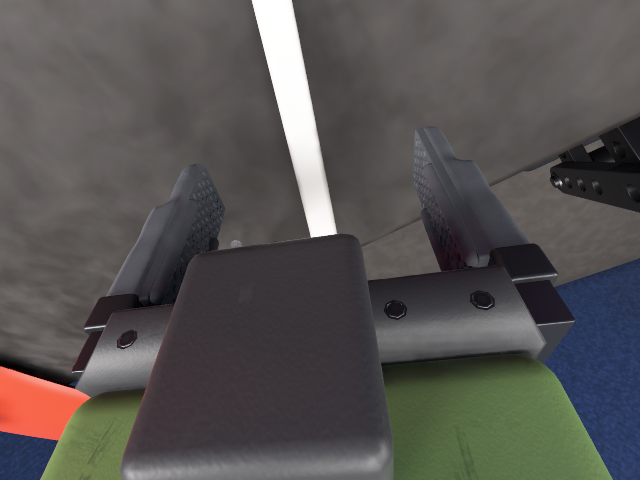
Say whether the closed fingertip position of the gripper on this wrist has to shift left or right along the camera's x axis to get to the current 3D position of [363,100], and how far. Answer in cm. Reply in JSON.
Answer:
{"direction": "right", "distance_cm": 2.8}

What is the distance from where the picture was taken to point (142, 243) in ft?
0.375

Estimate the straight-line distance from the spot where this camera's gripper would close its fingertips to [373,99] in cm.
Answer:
5.9

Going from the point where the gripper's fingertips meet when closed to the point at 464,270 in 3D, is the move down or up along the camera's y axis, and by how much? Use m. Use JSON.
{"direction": "down", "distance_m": 0.039}

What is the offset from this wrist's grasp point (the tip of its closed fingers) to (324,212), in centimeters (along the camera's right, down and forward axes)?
(0.7, 1.6, 3.1)

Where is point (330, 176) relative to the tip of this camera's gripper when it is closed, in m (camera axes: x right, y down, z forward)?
(0.011, -0.009, 0.055)

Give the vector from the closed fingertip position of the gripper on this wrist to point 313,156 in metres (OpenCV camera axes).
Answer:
(0.001, -0.011, 0.013)

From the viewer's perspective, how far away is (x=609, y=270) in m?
1.465

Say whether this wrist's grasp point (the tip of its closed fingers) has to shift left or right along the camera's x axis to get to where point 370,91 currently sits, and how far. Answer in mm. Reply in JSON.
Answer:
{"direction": "right", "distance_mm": 31}

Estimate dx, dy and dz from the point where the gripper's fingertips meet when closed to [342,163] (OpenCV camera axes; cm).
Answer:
(1.8, -1.6, 4.9)

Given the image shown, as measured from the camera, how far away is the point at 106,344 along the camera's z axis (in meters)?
0.075

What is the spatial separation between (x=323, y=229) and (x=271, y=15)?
10.6cm

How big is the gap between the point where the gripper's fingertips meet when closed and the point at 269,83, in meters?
0.055

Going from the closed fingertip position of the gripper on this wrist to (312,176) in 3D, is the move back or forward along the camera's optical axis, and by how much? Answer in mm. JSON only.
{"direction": "forward", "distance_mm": 19}

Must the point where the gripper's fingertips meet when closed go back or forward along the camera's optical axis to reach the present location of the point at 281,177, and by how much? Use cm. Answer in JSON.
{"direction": "forward", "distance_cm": 5.4}

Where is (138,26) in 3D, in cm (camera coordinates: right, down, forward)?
(-8.3, -9.8, 14.9)

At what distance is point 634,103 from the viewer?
7.25 inches

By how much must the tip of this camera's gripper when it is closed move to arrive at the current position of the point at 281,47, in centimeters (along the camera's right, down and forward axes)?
(-1.3, -5.1, -1.5)
